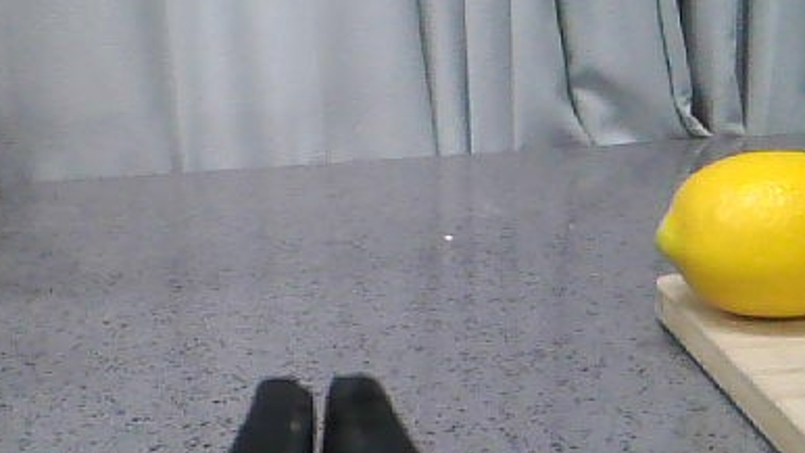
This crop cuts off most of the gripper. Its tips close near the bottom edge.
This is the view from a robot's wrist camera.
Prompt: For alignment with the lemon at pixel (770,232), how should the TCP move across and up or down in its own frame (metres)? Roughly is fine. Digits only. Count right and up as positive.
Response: [+0.17, -0.08]

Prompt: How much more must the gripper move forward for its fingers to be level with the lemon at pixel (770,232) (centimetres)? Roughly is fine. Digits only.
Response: 24

